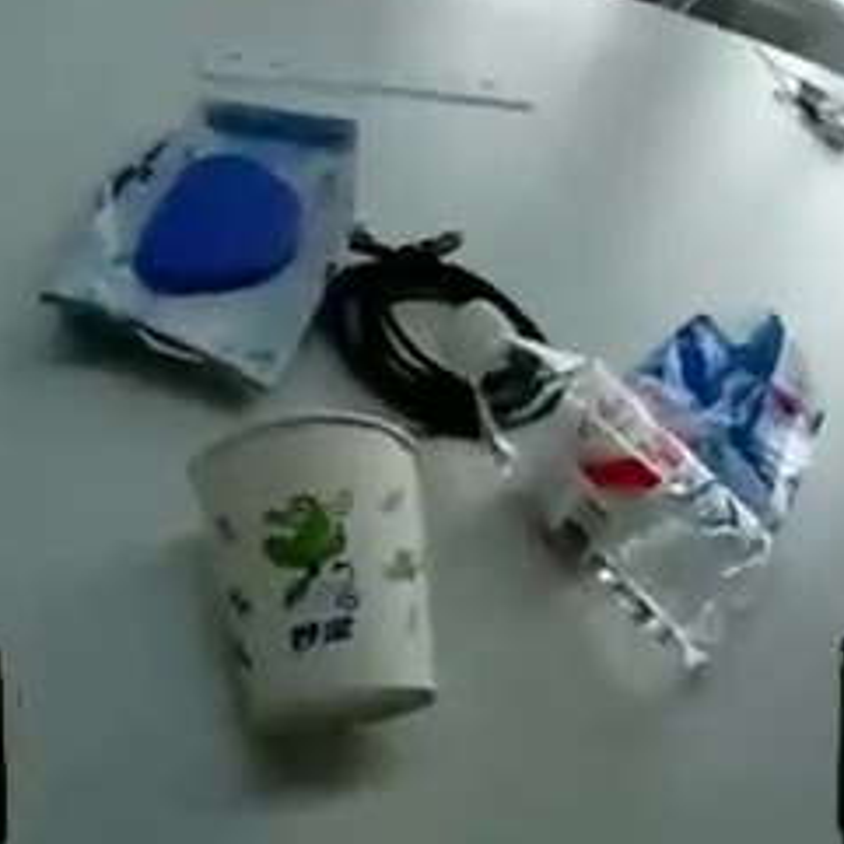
In pixel coordinates, is x of the paper cup minus x of the blue floral packet located at (x=726, y=386) positive or negative?

negative

Looking at this photo, which side of the blue floral packet located at (x=726, y=386) holds the blue-white packet located at (x=243, y=334), right or left?

left

If this photo were flipped upside down, would the blue-white packet located at (x=243, y=334) appear above the paper cup?

no

Suppose a cable pulls the paper cup and the blue-white packet located at (x=243, y=334) toward the lens at the same speed. Does the blue-white packet located at (x=243, y=334) arrive first?

no

